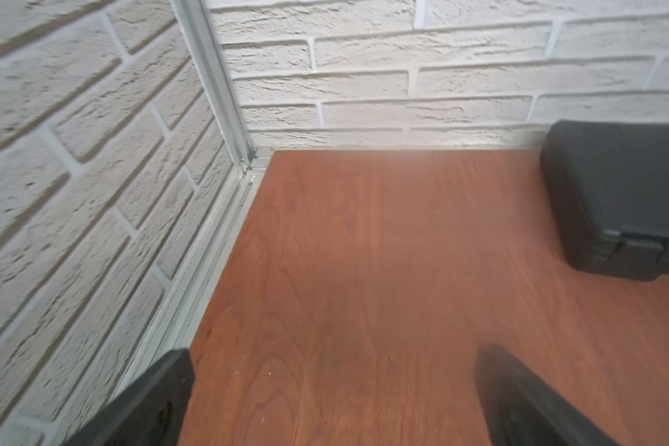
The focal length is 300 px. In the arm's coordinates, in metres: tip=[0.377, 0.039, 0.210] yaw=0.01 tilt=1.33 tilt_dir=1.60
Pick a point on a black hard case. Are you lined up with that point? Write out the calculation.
Black hard case: pixel (664, 197)
Spot straight below the gripper: below the image
Offset right in the image ≈ 0.308 m
Offset up in the image ≈ 0.175 m
Image right, in the arm's axes = (cos(yaw), sin(yaw)) = (cos(0.01), sin(0.01)) = (1.000, 0.010)
Image up, in the arm's axes = (-sin(yaw), cos(yaw)) = (-0.010, 1.000)
Move = offset right * image right + offset up * image up = 0.308 * (1.000, 0.010) + 0.175 * (-0.010, 1.000) = (0.306, 0.178) m
Goal = tip + move = (0.377, 0.039) + (0.306, 0.178) = (0.683, 0.217) m
Distance to move = sqrt(0.306^2 + 0.178^2) = 0.354 m
Lined up (within 0.02 m)? 0.354 >= 0.02, so no
